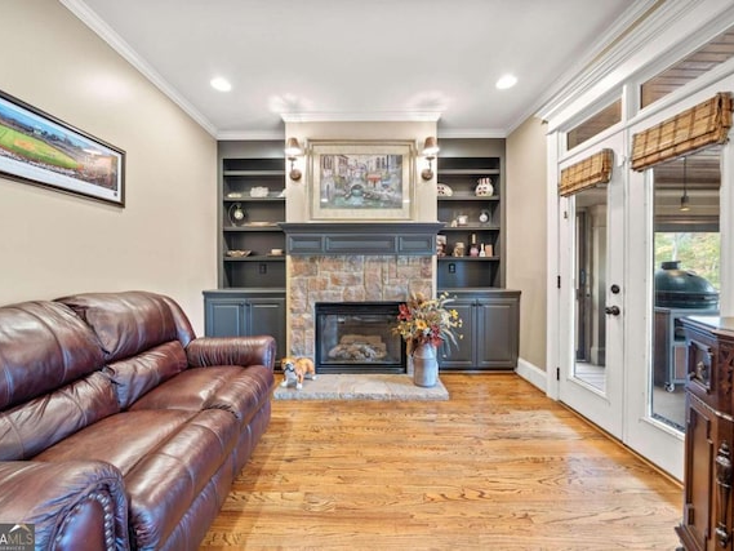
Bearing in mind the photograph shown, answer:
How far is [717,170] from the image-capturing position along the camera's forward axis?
5.45ft

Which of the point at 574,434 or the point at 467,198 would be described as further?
the point at 467,198

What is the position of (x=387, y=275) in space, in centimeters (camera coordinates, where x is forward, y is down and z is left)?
(362, 0, -23)

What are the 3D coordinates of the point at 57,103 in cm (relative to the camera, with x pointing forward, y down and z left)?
(192, -104, 188)

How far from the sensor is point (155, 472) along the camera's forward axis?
3.53 ft

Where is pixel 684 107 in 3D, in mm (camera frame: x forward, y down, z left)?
(1808, -941, -1778)

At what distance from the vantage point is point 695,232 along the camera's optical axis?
1806 millimetres

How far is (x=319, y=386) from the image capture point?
128 inches

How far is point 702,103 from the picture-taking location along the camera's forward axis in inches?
65.8

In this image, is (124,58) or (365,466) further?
(124,58)

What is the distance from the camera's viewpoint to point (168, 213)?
3.03m

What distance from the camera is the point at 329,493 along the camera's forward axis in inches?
69.6

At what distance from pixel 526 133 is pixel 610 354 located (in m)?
2.44

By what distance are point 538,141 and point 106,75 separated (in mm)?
3793

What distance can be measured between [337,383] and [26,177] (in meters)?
2.76

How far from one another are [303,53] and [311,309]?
7.86 ft

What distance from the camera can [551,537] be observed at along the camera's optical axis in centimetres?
149

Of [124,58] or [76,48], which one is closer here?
[76,48]

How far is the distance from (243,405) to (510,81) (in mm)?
3381

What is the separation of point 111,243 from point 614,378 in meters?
3.83

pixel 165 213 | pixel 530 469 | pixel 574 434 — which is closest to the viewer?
pixel 530 469

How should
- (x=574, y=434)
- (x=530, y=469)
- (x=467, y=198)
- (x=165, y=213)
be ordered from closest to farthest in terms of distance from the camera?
1. (x=530, y=469)
2. (x=574, y=434)
3. (x=165, y=213)
4. (x=467, y=198)

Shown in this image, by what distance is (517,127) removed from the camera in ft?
12.2
